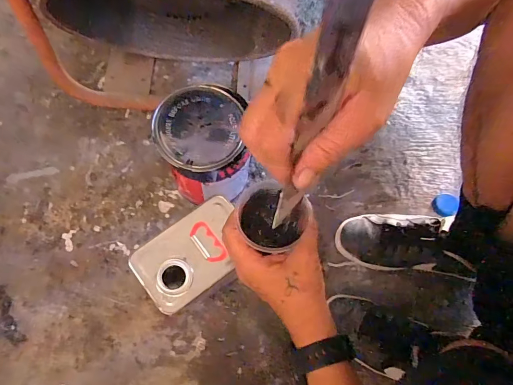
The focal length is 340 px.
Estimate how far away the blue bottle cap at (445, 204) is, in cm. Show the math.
Edge pixels: (431, 205), (458, 205)
Physical size ~ 5.3 cm
Size in pixels = 458 - 431 = 27 px
Depth = focal length * physical size / size in pixels = 340 * 5.3 / 27 = 66.7 cm
